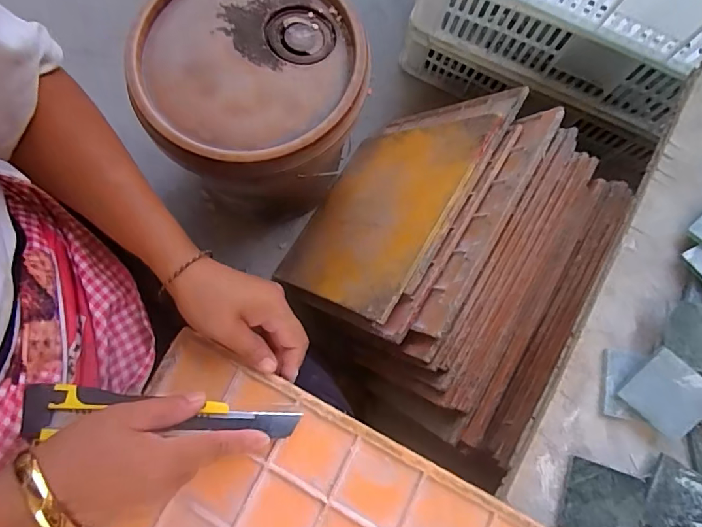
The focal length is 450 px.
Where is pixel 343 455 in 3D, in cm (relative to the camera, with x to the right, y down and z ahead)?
(-0.7, 14.0, 34.1)

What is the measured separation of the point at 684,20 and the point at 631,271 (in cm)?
37.5

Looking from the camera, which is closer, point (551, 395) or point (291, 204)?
point (551, 395)

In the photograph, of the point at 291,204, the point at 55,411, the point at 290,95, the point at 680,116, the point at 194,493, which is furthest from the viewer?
the point at 291,204

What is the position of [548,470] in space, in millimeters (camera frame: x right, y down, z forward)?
(140, 147, 344)

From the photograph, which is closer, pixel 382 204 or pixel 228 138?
pixel 228 138

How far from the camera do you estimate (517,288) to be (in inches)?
20.50

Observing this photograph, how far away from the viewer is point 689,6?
1.739 ft

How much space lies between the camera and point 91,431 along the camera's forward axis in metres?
0.28

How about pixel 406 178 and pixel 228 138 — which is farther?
pixel 406 178

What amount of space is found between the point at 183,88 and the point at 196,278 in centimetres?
30.7

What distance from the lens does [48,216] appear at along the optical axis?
36.4cm

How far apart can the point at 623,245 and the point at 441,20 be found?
1.614 feet

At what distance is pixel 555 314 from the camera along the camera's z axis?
0.51m

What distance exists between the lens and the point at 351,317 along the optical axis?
0.62 metres

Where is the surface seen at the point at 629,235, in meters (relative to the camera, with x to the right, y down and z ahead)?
(0.225, -0.024, 0.385)

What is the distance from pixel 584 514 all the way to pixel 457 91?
0.73 meters

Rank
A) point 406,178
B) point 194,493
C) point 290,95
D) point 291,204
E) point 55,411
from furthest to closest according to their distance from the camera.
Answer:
1. point 291,204
2. point 406,178
3. point 290,95
4. point 194,493
5. point 55,411

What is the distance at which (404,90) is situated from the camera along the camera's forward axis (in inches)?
35.59

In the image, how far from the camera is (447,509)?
32.9 cm

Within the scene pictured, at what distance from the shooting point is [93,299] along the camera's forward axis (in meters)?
0.34

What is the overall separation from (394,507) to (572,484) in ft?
0.41

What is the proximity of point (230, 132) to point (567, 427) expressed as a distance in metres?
0.45
